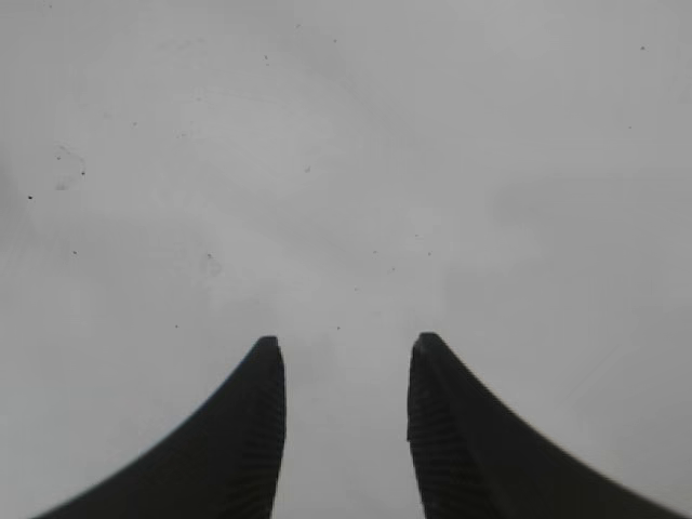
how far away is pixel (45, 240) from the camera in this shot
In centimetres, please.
28.4 centimetres
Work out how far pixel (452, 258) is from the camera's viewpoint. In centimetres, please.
28.6 centimetres
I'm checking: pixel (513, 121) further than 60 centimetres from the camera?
no
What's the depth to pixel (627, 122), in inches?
10.6 inches
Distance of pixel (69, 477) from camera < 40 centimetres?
yes
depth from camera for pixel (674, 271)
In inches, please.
11.3 inches
